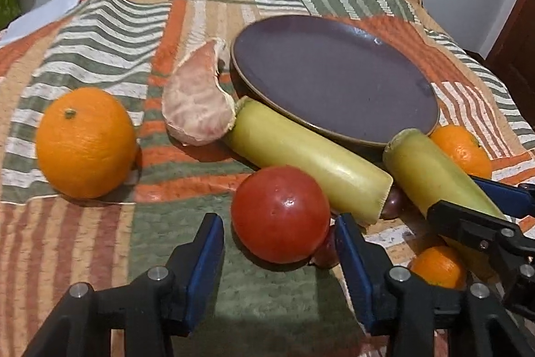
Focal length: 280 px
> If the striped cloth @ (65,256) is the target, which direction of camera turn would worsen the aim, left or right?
right
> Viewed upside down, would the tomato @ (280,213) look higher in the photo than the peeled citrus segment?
yes
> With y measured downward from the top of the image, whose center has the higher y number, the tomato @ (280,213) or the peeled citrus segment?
the tomato
